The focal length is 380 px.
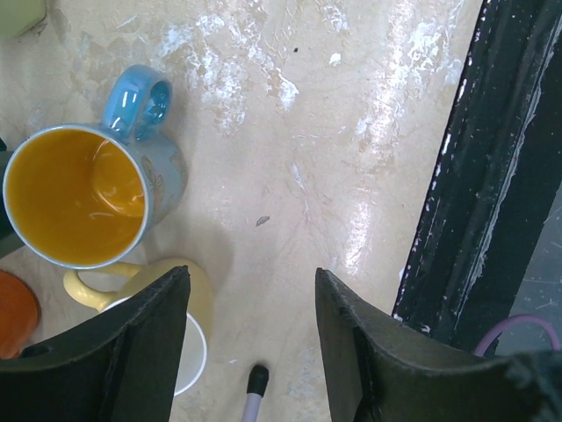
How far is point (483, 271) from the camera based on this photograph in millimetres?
354

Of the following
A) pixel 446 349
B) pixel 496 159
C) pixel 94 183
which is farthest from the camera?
pixel 496 159

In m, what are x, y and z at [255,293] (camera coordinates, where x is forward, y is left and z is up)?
(0.355, 0.024, -0.077)

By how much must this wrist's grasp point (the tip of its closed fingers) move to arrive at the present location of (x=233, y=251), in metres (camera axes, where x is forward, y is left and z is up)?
(0.196, 0.032, -0.011)

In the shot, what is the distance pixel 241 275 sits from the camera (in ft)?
1.149

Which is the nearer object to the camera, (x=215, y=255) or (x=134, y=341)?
(x=134, y=341)

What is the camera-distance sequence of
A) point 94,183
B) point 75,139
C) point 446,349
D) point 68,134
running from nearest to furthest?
point 446,349 → point 68,134 → point 75,139 → point 94,183

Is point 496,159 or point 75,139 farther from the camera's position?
point 496,159

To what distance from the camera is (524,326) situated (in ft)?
1.213

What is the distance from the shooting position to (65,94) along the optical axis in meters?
0.306

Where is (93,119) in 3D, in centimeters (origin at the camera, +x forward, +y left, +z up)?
(31.1, 15.7, 7.7)

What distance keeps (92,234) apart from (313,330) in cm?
22.0

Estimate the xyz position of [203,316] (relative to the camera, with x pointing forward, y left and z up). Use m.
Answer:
(0.264, 0.055, -0.075)

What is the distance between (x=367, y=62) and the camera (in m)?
0.312

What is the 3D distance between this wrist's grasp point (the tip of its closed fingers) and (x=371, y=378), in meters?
0.083

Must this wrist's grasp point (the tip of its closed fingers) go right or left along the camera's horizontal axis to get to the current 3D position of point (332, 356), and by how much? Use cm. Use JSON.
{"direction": "right", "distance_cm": 2.6}

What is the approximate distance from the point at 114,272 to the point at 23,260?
11.4 centimetres

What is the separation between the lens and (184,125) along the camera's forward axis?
31.6 centimetres

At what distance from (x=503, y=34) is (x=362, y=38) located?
0.115m

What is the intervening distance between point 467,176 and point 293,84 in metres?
0.172

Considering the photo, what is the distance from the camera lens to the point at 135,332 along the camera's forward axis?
8.5 centimetres

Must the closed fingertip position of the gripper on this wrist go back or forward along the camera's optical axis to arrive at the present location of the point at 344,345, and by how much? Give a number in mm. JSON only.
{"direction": "back", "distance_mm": 57}

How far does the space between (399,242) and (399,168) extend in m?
0.068

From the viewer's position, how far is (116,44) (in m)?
0.299

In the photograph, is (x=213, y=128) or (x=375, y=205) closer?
(x=213, y=128)

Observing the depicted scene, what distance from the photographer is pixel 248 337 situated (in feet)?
1.199

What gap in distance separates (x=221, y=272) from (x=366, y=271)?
0.444 feet
